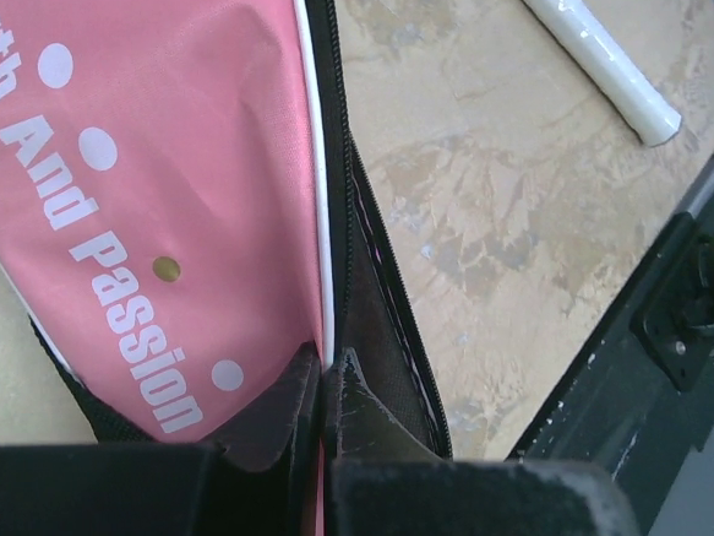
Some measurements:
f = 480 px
Prompt: Report the depth value at the surface at 184,136.
A) 3.2 cm B) 6.7 cm C) 14.1 cm
Response: C

Prompt: the camera and the surface at 615,410 less than 10 cm apart?
A) No B) Yes
Response: A

Prompt: Which sits in front relative to the camera, the surface at 180,65 or the surface at 576,87?
A) the surface at 576,87 B) the surface at 180,65
Response: B

Prompt: Is distance camera to the surface at 382,293 smaller than 8.9 cm?
A) Yes B) No
Response: B

Prompt: So how far away from us is the surface at 386,436 in this picture?
A) 8.0 cm B) 4.4 cm
Response: A

Prompt: Give the depth of the surface at 532,337 relative to the camera.
A) 52.0 cm B) 29.5 cm C) 16.7 cm
Response: B

Prompt: Could you work out the distance between the surface at 184,136 and the surface at 382,293?
A) 18.3 cm B) 4.0 cm C) 6.7 cm D) 11.1 cm
Response: D

